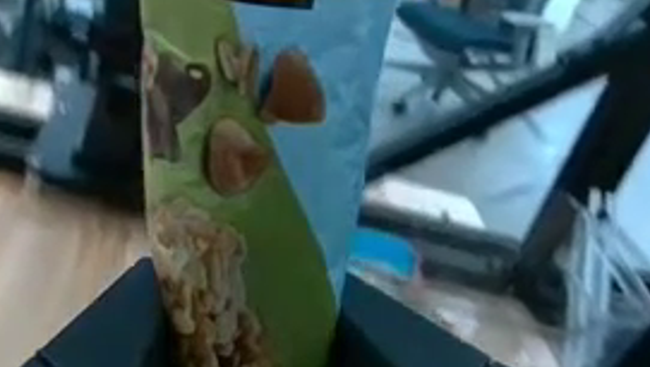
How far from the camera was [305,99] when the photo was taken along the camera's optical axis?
0.08 m

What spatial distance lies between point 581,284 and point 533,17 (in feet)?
10.23

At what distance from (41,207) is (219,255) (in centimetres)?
51.9

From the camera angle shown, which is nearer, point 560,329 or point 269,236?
point 269,236

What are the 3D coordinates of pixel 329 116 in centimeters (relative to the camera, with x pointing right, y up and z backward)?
(0.0, 0.7, -7.8)

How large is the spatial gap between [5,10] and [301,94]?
2481mm

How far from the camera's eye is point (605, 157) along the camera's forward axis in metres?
0.63

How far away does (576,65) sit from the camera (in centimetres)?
59.9

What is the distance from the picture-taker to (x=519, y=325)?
2.077ft

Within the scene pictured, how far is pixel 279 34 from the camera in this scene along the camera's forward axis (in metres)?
0.07

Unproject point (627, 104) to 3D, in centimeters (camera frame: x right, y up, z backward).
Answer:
(21.5, 5.8, -61.5)

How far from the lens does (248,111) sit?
0.251 ft

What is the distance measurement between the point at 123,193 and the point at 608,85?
1.208ft

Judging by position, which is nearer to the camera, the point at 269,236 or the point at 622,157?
the point at 269,236

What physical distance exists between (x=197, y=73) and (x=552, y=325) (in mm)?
612

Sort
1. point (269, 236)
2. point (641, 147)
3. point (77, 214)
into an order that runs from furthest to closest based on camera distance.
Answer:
point (641, 147)
point (77, 214)
point (269, 236)

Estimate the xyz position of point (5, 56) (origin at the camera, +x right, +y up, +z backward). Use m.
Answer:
(-0.963, 0.386, -2.221)

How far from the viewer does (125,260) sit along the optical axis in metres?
0.54

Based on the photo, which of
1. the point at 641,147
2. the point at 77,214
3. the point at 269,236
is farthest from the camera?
the point at 641,147

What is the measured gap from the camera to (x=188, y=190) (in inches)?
3.14

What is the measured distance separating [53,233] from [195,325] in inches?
19.24

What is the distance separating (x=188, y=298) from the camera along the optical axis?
0.275ft
